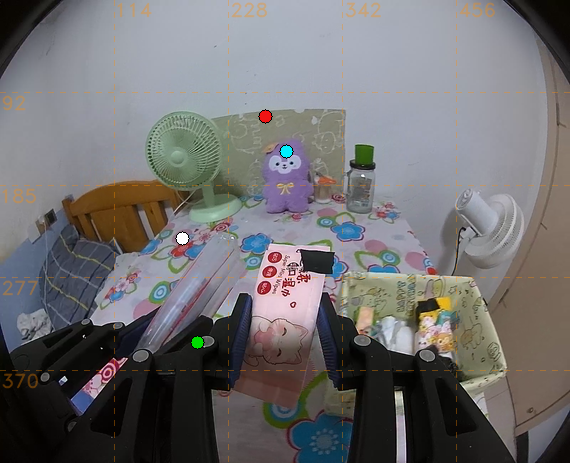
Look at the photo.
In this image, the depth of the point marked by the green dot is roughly 0.076 meters.
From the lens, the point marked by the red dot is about 0.595 meters away.
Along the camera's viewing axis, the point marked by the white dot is 0.547 meters out.
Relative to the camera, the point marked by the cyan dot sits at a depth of 0.608 meters.
